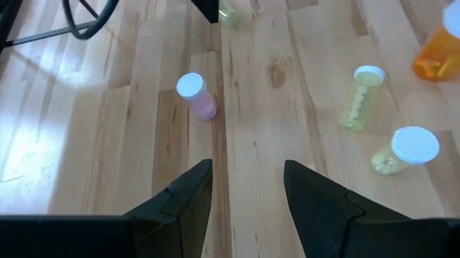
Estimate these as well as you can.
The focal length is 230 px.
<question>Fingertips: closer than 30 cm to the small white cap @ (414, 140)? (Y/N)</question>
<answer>Y.</answer>
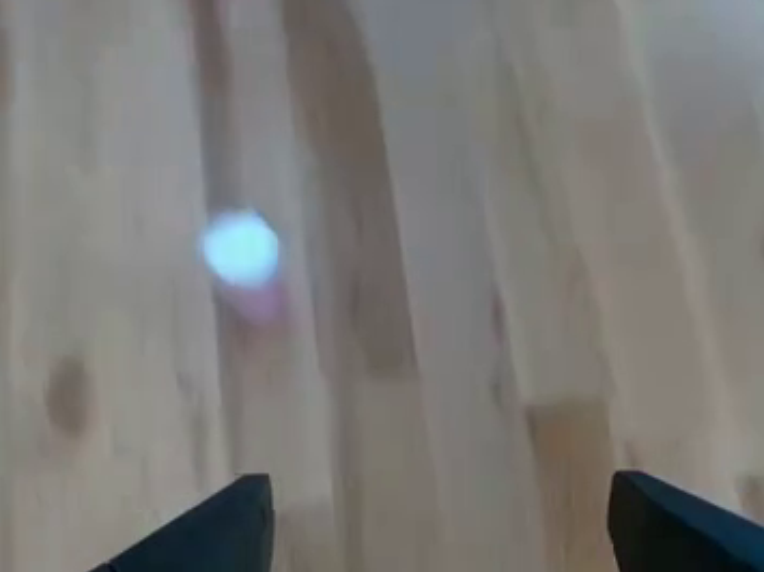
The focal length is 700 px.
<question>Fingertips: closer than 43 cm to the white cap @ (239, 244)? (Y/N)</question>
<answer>Y.</answer>
